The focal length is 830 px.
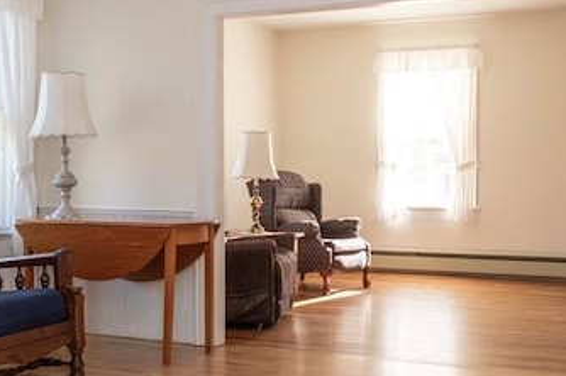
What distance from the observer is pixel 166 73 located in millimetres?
4677

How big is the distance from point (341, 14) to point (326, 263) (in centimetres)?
248

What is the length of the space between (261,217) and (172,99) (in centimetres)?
234

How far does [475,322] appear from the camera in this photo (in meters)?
5.32

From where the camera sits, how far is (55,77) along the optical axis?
14.6 feet

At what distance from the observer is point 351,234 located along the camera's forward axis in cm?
706

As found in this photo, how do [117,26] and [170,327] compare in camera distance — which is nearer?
[170,327]

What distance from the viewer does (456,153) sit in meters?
7.94

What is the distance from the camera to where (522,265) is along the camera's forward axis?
773cm

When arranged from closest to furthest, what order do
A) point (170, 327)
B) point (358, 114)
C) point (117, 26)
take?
point (170, 327), point (117, 26), point (358, 114)

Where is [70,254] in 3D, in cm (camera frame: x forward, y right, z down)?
(386, -100, 31)

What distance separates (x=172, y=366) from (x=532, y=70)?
16.6ft

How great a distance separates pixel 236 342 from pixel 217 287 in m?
0.33

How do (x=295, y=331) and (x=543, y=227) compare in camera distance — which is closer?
(x=295, y=331)

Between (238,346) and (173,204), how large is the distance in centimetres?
87

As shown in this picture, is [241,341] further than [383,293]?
No

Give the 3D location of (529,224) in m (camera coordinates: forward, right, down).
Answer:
(7.73, 2.26, 0.34)

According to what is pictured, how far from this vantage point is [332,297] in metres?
6.50

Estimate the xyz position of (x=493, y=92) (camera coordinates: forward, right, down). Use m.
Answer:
(7.88, 1.97, -0.89)

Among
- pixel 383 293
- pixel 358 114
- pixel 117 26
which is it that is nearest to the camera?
pixel 117 26

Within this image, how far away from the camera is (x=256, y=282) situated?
16.8 ft

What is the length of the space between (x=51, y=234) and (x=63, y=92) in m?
0.78

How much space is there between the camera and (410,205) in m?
8.10
